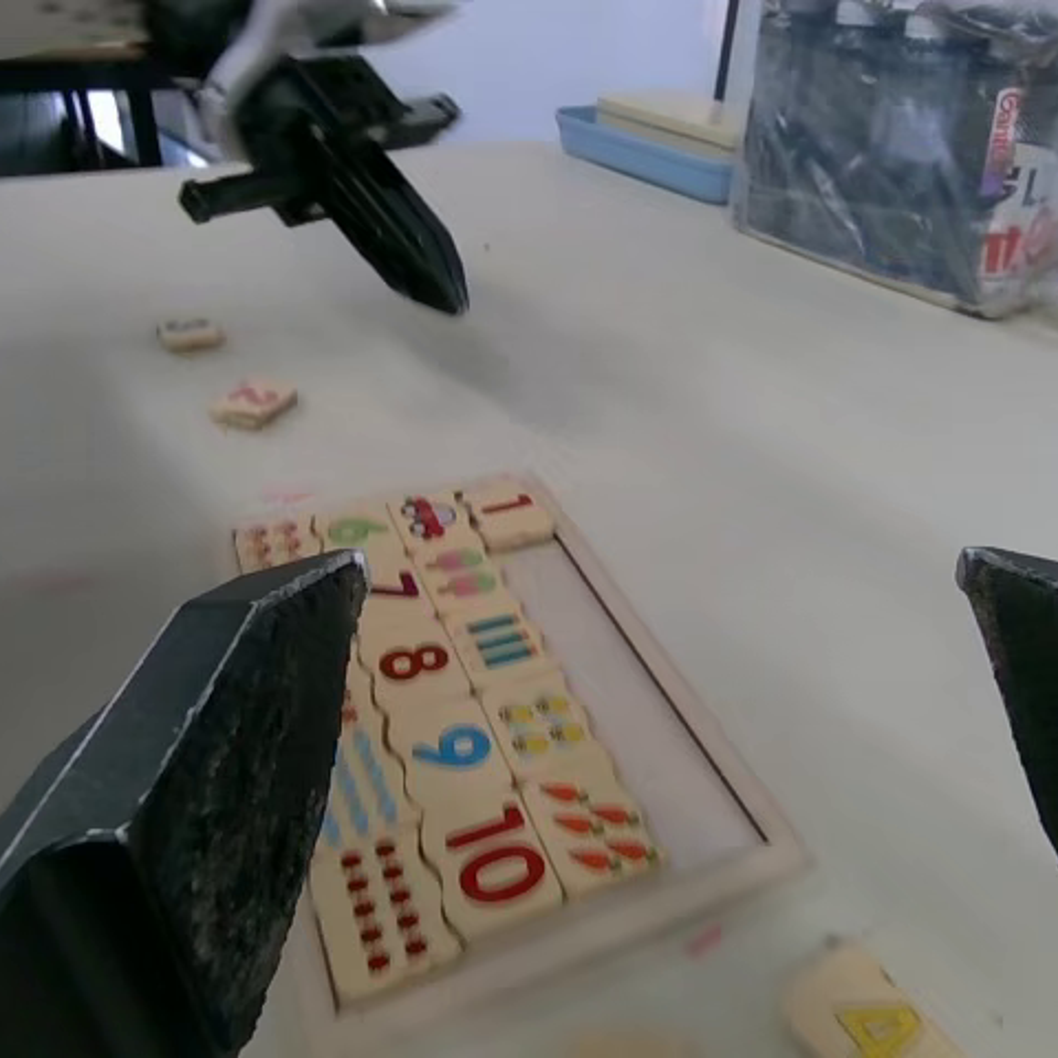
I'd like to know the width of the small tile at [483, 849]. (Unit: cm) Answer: 2.6 centimetres.
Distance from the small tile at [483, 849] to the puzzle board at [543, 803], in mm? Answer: 21 millimetres.
